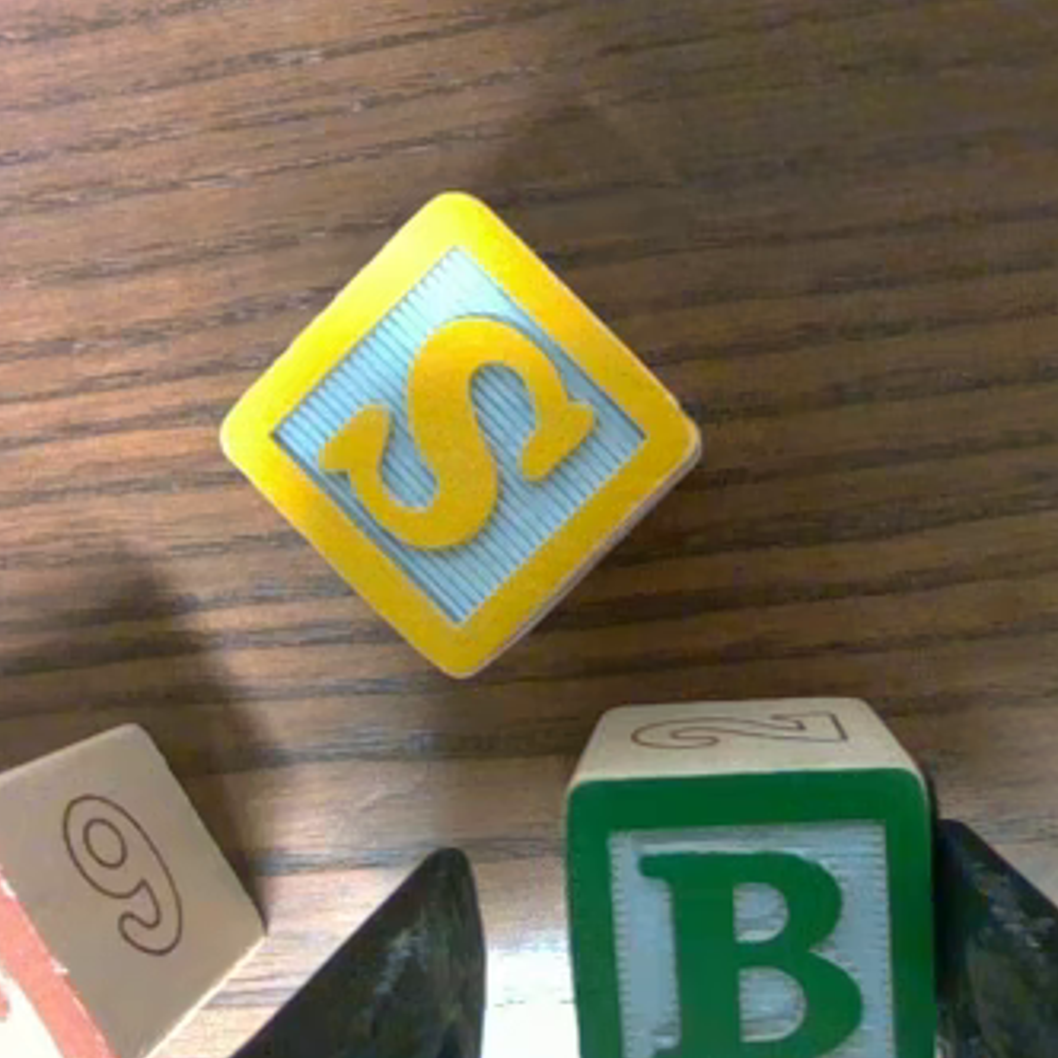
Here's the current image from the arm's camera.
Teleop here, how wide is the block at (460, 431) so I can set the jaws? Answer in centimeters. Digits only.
3.0

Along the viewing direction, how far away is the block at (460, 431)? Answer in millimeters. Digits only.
83

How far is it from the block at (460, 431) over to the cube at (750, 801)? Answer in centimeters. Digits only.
3.8

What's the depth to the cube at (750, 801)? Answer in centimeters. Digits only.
8.3

